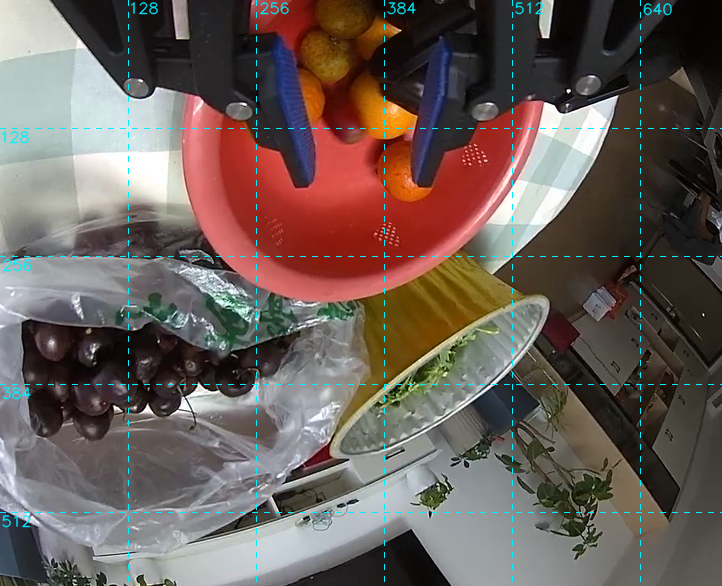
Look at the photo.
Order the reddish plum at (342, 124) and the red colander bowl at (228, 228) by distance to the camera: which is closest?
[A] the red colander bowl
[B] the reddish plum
A
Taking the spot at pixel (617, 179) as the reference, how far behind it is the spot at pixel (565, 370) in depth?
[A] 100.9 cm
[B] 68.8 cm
A
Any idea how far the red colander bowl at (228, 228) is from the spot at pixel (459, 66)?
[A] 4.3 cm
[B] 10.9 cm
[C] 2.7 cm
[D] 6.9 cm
B
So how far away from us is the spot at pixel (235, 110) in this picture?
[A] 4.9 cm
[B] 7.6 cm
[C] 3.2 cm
B
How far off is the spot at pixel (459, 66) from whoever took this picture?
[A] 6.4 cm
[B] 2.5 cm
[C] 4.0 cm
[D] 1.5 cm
A
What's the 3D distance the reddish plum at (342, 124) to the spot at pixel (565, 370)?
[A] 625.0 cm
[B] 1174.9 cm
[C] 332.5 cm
C
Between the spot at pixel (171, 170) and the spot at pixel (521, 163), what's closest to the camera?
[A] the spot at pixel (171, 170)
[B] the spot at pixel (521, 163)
A
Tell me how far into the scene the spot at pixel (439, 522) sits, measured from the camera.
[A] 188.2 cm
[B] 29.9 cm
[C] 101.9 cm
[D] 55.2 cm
A
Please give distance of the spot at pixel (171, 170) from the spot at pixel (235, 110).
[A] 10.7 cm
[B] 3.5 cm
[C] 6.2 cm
A
